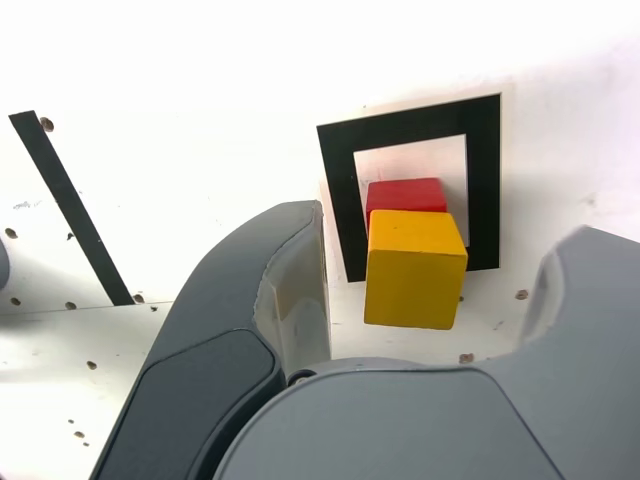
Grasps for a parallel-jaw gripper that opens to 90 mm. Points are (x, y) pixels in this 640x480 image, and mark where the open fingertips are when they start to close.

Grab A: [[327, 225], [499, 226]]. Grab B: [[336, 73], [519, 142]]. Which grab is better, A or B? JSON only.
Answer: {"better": "A", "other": "misses"}

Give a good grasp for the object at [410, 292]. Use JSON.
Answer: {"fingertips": [[344, 255], [475, 255]]}

